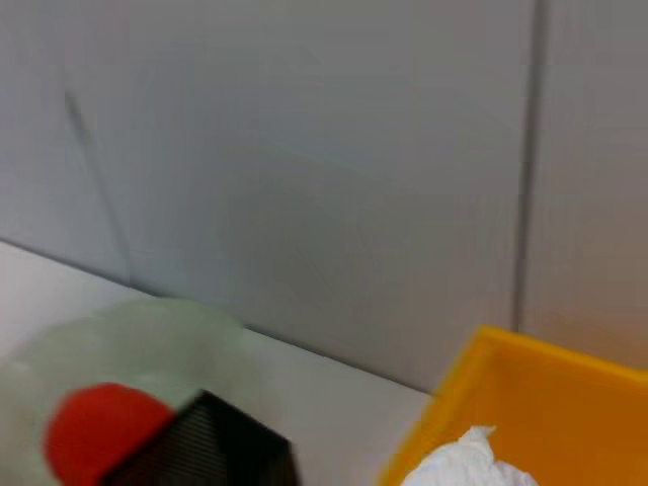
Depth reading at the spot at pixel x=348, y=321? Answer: 18.9 inches
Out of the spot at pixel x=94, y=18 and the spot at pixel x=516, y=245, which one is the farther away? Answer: the spot at pixel x=94, y=18
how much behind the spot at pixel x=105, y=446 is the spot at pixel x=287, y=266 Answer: 3.4 inches
